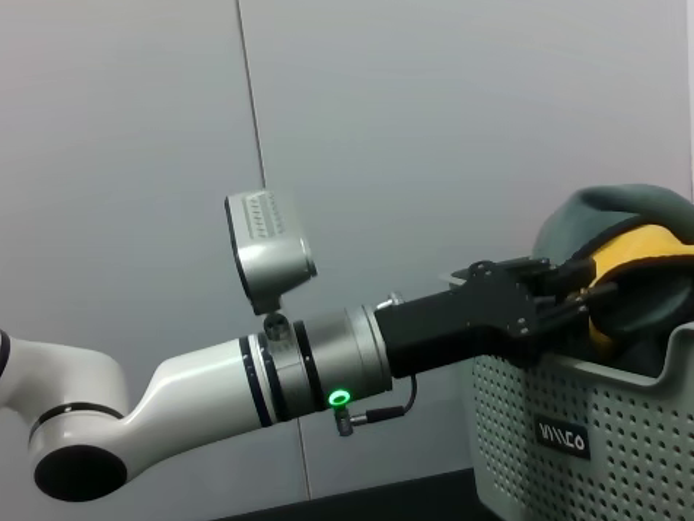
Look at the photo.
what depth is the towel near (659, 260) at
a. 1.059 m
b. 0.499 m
b. 0.499 m
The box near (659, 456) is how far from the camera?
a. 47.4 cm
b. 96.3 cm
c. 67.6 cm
a. 47.4 cm
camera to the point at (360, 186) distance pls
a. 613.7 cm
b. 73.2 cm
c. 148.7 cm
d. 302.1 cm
b. 73.2 cm
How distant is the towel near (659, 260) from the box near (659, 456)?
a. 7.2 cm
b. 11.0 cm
b. 11.0 cm
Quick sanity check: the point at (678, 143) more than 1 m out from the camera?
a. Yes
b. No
b. No
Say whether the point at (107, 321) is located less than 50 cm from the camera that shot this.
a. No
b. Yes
a. No
